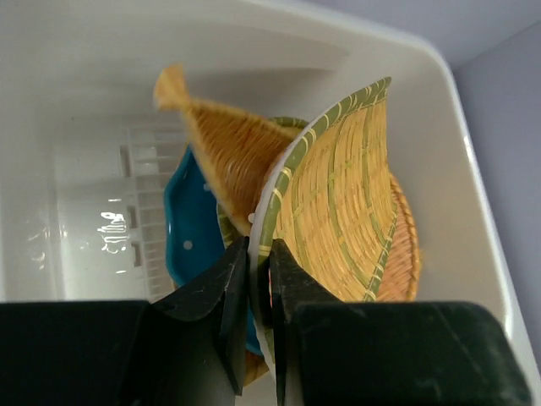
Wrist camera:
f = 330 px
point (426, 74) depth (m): 0.304
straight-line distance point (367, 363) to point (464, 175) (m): 0.315
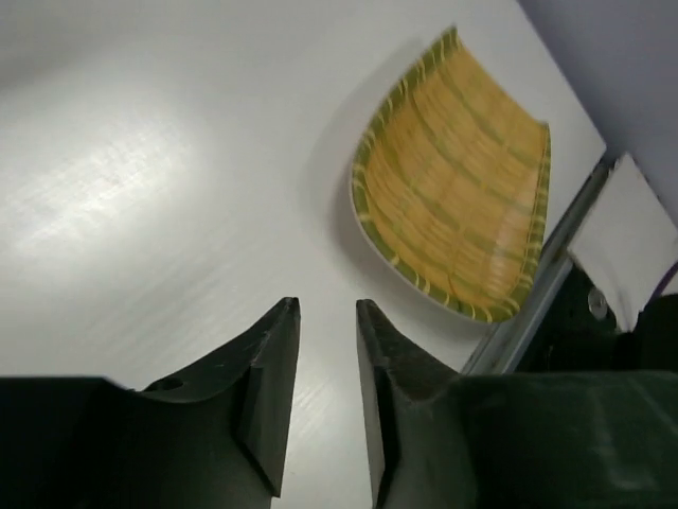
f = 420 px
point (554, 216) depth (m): 0.394
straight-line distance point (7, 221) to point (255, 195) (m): 0.120
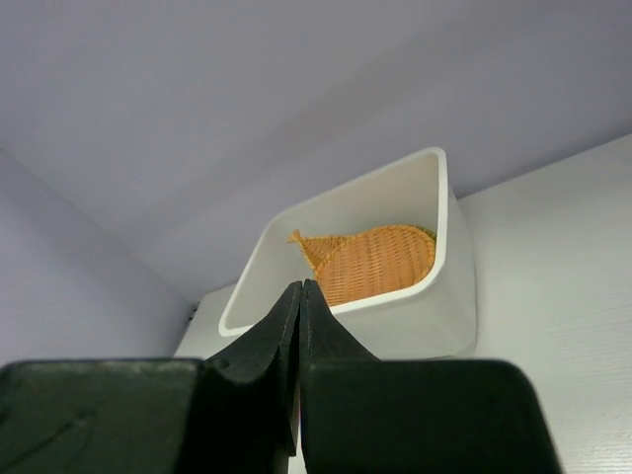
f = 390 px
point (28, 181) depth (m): 0.858
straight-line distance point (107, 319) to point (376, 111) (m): 0.752
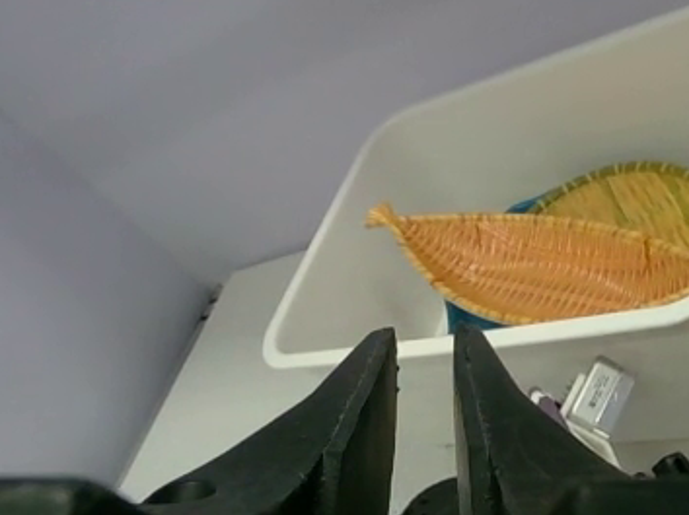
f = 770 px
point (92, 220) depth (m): 1.023
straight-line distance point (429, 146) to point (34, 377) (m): 0.543
